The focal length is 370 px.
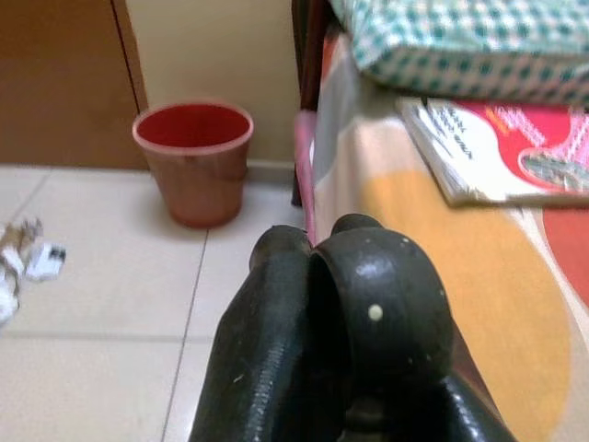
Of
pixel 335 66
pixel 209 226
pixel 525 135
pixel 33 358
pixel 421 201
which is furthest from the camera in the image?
pixel 209 226

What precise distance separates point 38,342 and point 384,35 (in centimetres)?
91.4

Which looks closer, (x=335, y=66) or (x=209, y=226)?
(x=335, y=66)

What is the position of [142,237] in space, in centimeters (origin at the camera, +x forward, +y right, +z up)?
(104.9, -42.7, -7.1)

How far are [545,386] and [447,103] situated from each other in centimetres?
36.8

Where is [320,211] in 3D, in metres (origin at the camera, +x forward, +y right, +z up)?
(0.620, 0.042, 0.001)

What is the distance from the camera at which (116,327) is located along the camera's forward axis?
2.811ft

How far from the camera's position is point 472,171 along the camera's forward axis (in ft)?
1.306

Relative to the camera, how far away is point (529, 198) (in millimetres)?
384

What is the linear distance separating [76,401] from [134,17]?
0.874m

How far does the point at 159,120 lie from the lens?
3.376 feet

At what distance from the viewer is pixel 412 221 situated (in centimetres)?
36.6

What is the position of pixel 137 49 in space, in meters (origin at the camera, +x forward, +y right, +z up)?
(0.978, -0.409, 0.421)

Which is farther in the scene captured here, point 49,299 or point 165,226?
point 165,226

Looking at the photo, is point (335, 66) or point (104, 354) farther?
point (104, 354)

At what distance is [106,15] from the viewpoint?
3.036 feet

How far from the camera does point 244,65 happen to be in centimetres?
100.3

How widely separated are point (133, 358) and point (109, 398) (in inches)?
3.36

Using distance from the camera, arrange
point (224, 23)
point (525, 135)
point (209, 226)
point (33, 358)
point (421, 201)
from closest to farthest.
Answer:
point (421, 201) → point (525, 135) → point (33, 358) → point (224, 23) → point (209, 226)

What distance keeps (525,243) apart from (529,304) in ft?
0.229

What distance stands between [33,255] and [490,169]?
1065 mm

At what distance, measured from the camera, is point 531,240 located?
13.91 inches

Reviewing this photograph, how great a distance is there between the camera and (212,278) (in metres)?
0.964
